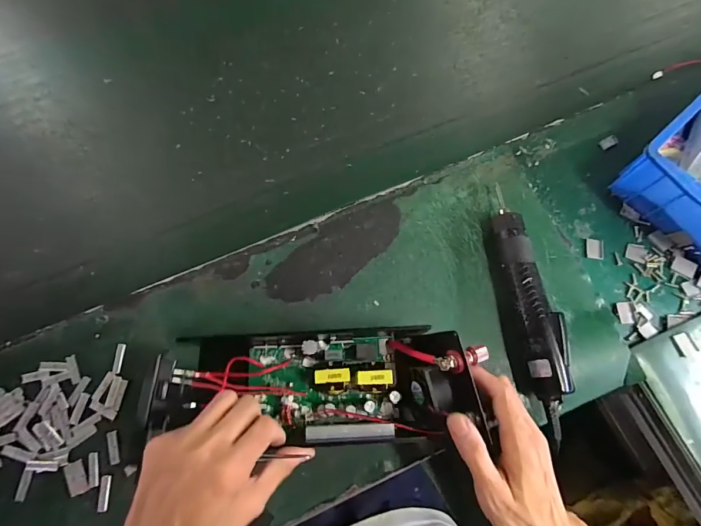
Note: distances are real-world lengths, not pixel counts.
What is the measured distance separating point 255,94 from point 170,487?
46.2 cm

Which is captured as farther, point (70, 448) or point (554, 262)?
point (554, 262)

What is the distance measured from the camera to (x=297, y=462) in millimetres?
308

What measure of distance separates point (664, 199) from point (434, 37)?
0.371 metres

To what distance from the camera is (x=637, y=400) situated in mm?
413

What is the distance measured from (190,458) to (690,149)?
60.0cm

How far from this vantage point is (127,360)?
0.394m

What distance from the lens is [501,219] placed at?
428 millimetres

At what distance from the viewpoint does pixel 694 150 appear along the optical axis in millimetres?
434

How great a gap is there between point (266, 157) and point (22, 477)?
16.42 inches

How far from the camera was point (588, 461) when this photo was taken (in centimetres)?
104.3

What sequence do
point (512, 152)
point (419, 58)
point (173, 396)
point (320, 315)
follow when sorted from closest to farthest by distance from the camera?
1. point (173, 396)
2. point (320, 315)
3. point (512, 152)
4. point (419, 58)

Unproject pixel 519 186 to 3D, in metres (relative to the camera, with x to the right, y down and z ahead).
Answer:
(0.209, -0.094, 0.464)

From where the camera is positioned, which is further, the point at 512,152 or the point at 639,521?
the point at 639,521

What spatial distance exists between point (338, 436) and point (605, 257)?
1.194 feet

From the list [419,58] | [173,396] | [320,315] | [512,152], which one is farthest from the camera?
[419,58]

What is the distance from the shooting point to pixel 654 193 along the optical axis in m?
0.415

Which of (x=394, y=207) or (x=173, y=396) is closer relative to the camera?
(x=173, y=396)

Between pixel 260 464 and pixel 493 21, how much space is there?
0.650 meters

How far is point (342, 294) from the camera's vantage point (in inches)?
16.62

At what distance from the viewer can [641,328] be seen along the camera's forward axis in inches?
16.24

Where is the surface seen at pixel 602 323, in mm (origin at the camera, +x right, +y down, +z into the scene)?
(279, 67, 415)

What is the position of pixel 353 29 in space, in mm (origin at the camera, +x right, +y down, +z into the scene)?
(4, -343, 551)
